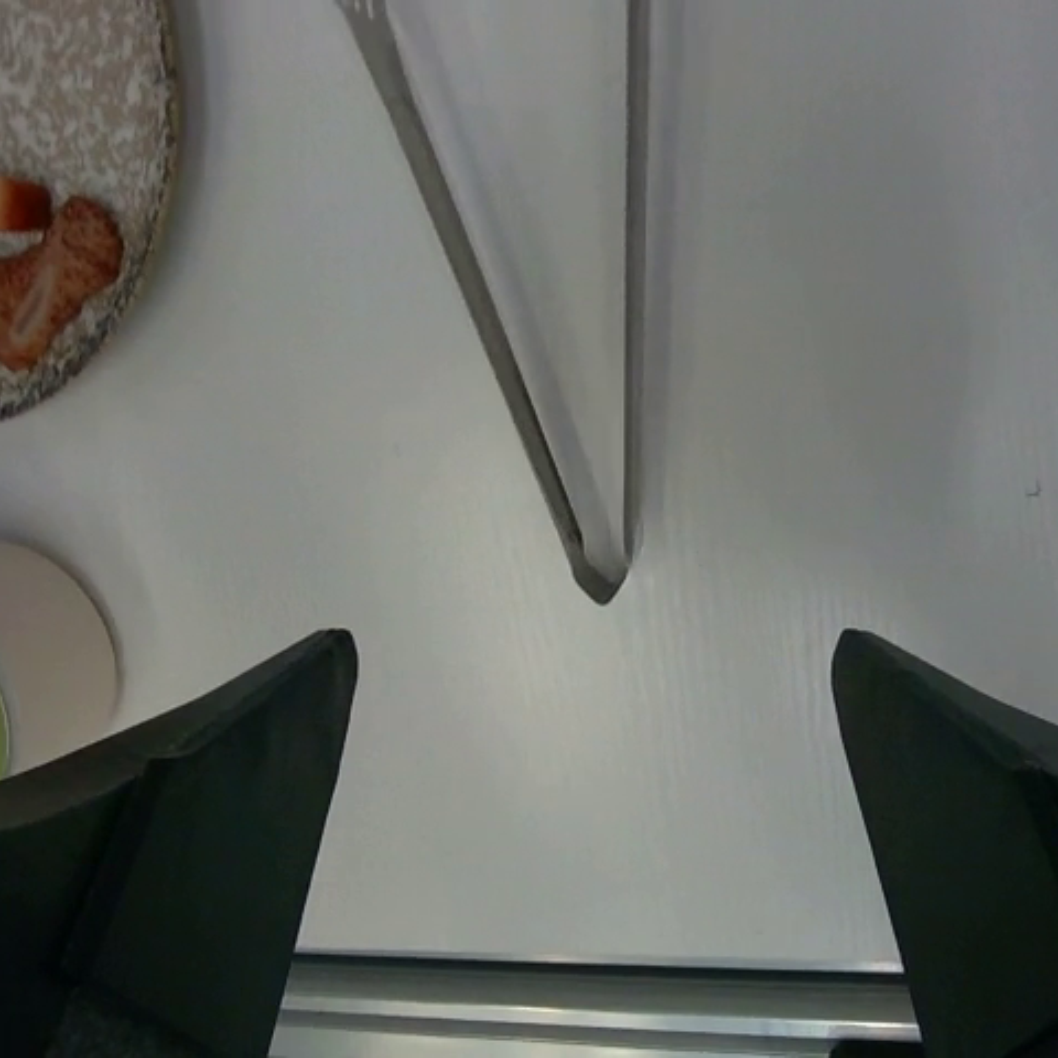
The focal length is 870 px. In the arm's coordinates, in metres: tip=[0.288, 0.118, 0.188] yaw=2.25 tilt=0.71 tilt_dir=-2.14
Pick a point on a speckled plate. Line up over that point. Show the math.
Speckled plate: at (51, 93)
Spot straight below the gripper: (724, 494)
Offset right in the picture ≈ -0.261 m
Offset up in the picture ≈ 0.153 m
Picture right, in the arm's axes = (cos(yaw), sin(yaw)) = (cos(2.25), sin(2.25)) = (-0.628, 0.778)
Picture up, in the arm's axes = (-sin(yaw), cos(yaw)) = (-0.778, -0.628)
Move = offset right · picture right + offset up · picture up = -0.261 · (-0.628, 0.778) + 0.153 · (-0.778, -0.628) = (0.045, -0.299) m
Goal = tip + move = (0.288, 0.118) + (0.045, -0.299) = (0.333, -0.181) m
Distance to move = √(0.045² + (-0.299)²) = 0.302 m
Already lined up (within 0.02 m)? 0.302 ≥ 0.02, so no
